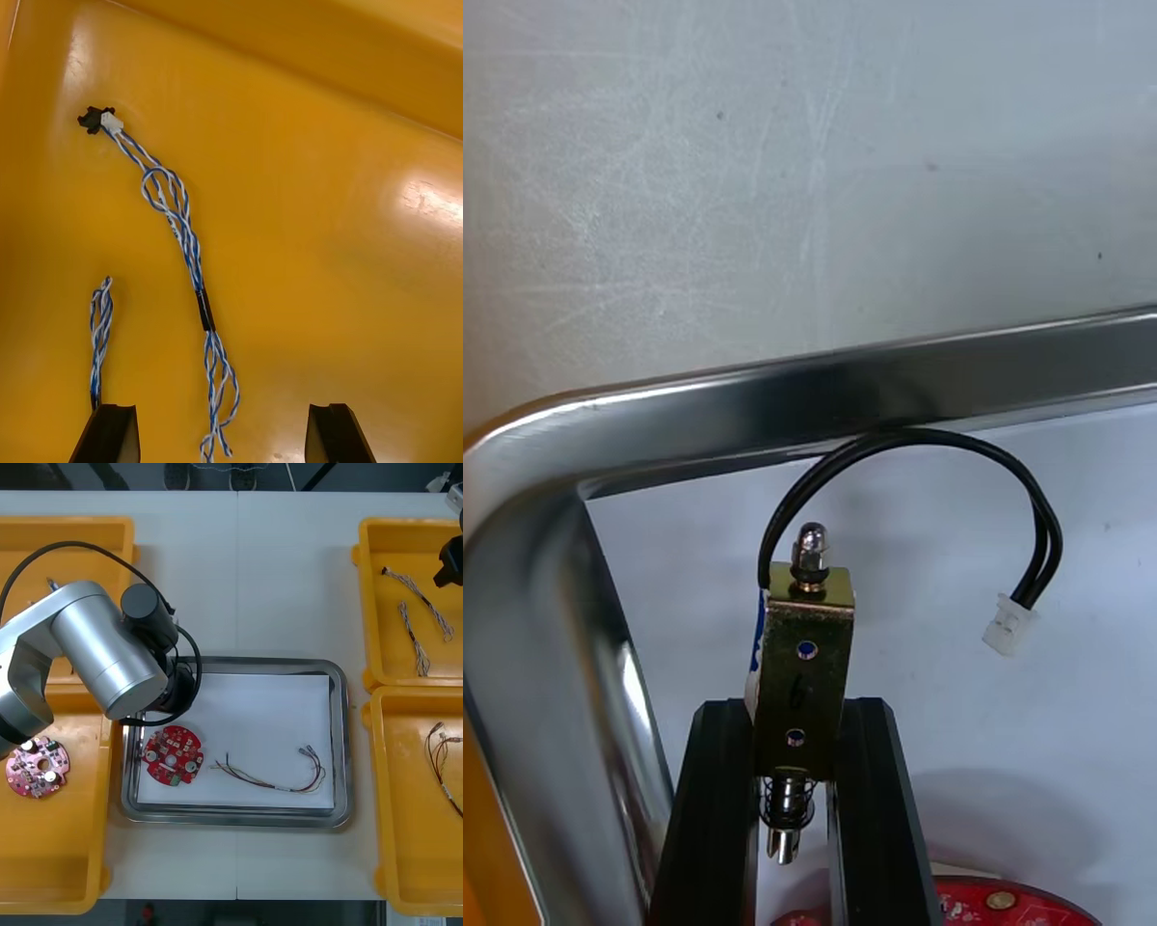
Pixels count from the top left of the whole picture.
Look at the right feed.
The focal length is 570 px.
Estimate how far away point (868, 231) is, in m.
0.103
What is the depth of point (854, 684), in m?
0.123
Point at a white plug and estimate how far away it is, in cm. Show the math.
Position in the image: (1009, 627)
Endpoints: (993, 650), (1018, 604)
Apparent size = √((1018 − 993)² + (650 − 604)²) = 52 px
Actual size ≈ 1.1 cm
Distance = focal length × actual size ÷ apparent size = 570 × 1.1 ÷ 52 = 12.1 cm
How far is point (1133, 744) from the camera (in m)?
0.131
